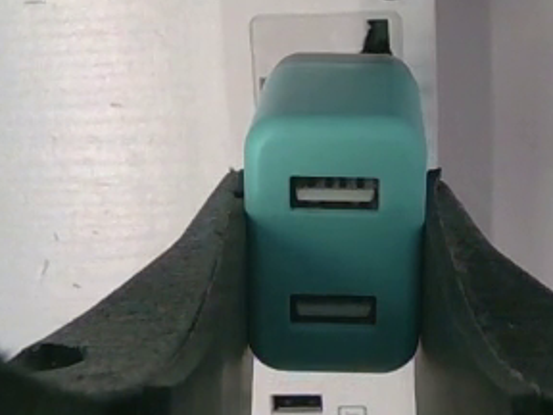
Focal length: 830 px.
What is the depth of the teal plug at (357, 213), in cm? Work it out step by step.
Actual span: about 2.5 cm
Opposite edges: (246, 213), (423, 213)
Apparent span = 423 - 246 = 177 px
Distance = focal length * actual span / apparent span = 830 * 2.5 / 177 = 11.7 cm
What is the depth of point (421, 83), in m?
0.187
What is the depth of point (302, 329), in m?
0.118
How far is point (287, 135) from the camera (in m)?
0.112
